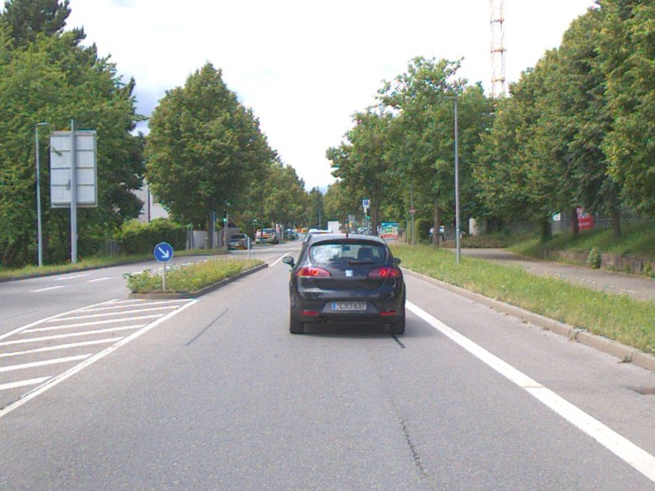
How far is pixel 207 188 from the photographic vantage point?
78040mm

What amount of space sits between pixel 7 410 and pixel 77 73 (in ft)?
182

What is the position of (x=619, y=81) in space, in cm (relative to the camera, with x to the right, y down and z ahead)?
(924, -494, 3505)

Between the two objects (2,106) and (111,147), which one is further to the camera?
(111,147)

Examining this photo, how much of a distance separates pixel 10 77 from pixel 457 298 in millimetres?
39842

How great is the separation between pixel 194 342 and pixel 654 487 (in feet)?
29.5

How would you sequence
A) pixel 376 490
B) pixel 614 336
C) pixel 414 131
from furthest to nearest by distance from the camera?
pixel 414 131 > pixel 614 336 > pixel 376 490

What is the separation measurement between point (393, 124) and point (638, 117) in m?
31.3

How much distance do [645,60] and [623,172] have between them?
11.0 feet

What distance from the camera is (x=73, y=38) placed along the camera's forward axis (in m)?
62.9

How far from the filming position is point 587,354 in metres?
13.5

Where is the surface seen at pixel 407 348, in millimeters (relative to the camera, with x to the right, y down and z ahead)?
(1019, 1255, 14154)

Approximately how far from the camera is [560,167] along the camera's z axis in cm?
4277

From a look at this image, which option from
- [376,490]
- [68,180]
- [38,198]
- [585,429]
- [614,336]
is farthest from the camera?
[38,198]

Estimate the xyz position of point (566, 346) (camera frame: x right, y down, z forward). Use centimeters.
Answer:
(310, 125, 1441)

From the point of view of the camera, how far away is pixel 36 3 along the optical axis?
209ft

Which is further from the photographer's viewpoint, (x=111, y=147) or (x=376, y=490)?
(x=111, y=147)

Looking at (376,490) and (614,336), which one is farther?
(614,336)

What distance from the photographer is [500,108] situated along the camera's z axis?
6096cm

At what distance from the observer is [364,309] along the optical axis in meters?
15.4

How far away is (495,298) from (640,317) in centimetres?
797

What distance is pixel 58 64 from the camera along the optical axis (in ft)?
191

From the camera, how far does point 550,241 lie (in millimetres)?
63683
